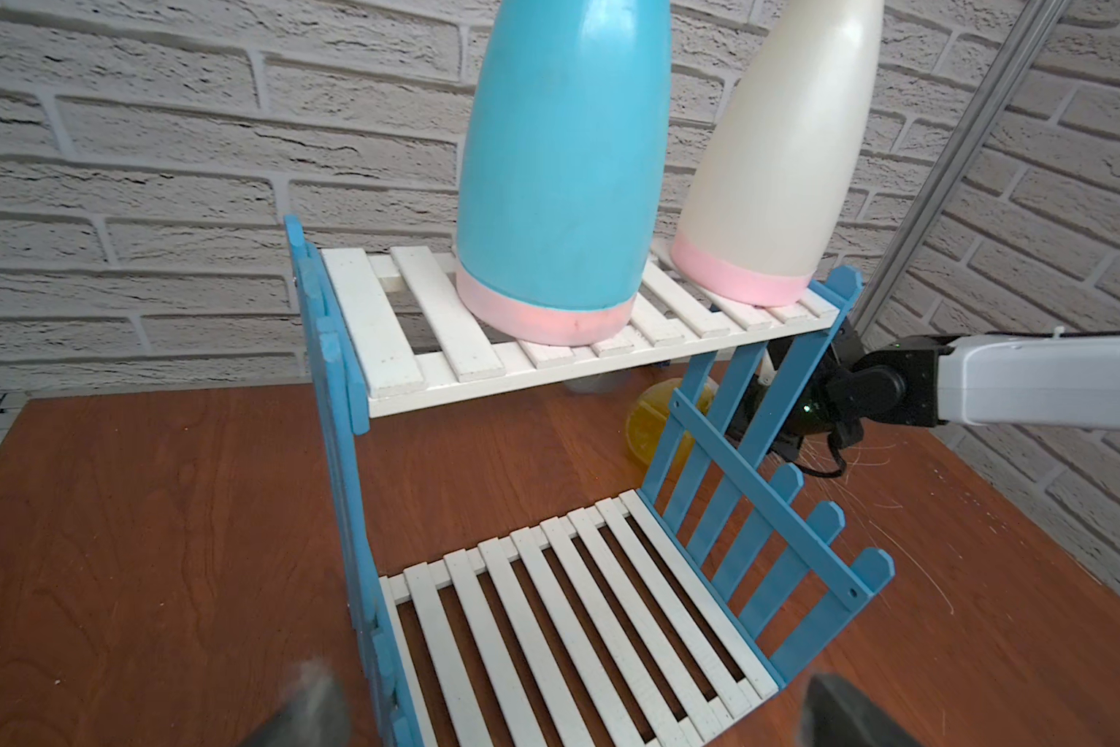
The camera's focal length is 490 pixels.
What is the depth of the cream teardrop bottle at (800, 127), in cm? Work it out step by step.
Real size ~ 6.8 cm
Edge pixels: (730, 100), (859, 151)
Size in pixels = sqrt((859 - 730)**2 + (151 - 100)**2) = 139 px
Depth = focal length * real size / size in pixels = 490 * 6.8 / 139 = 24.0 cm
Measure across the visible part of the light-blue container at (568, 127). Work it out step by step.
Real size ~ 7.2 cm
Edge pixels: (467, 136), (663, 161)
Size in pixels = sqrt((663 - 467)**2 + (161 - 136)**2) = 198 px
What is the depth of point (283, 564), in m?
0.409
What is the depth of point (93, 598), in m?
0.363
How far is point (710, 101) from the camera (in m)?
0.569
